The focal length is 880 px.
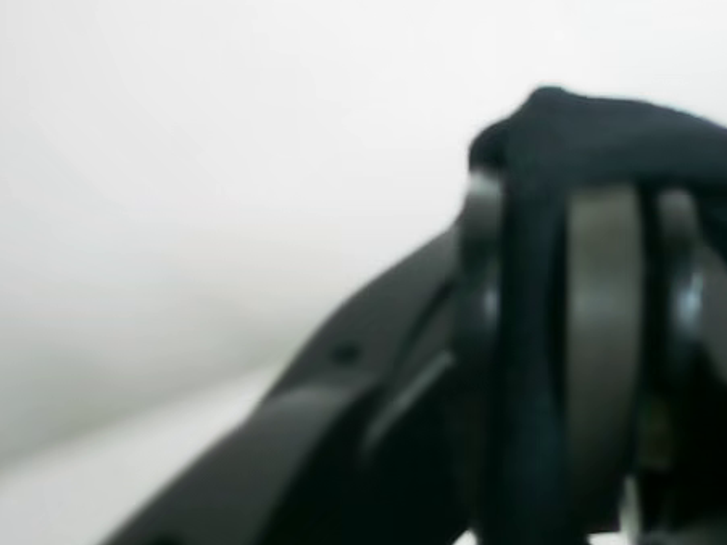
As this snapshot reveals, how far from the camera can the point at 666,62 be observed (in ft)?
1.762

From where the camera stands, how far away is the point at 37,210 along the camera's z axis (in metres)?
0.624

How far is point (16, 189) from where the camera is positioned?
0.613 metres

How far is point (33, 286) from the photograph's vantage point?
2.176ft

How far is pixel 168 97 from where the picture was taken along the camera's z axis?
22.35 inches

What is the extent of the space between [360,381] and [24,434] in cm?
72.3

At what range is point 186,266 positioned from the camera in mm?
651

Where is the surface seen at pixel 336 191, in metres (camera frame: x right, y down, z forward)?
(-0.014, -0.055, 0.609)

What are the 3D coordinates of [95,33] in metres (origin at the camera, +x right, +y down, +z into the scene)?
(-0.145, -0.136, 0.543)

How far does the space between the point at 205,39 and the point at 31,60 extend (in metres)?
0.098

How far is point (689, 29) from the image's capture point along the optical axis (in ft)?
1.714

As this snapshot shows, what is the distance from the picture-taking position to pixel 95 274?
656 mm

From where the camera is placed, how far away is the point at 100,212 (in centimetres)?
62.4

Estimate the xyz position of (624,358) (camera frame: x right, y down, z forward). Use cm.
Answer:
(2.8, 0.9, 9.2)
